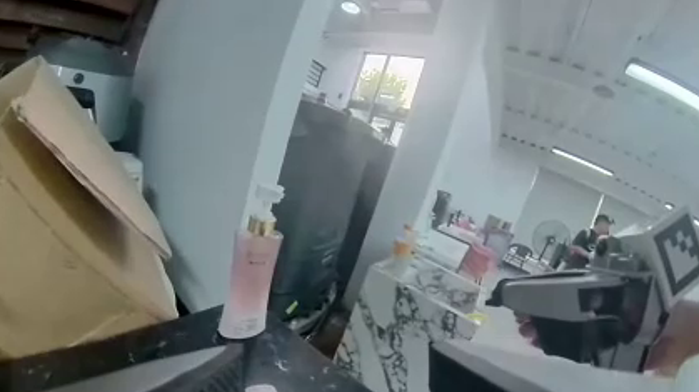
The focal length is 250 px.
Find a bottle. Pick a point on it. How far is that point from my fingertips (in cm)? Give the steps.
Where the fingertips would meet: at (357, 338), depth ~ 11.0 cm
Bottle: at (256, 249), depth ~ 34.1 cm
Ahead = object depth - fingertip depth = 34.1 - 11.0 = 23.1 cm
Right of the fingertips ~ -12.6 cm
Down from the fingertips ~ -1.7 cm
Straight-line distance = sqrt(ahead**2 + right**2 + down**2) = sqrt(23.1**2 + (-12.6)**2 + (-1.7)**2) = 26.4 cm
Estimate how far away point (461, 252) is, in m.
1.776
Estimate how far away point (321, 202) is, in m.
1.026
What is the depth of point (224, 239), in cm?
73.2
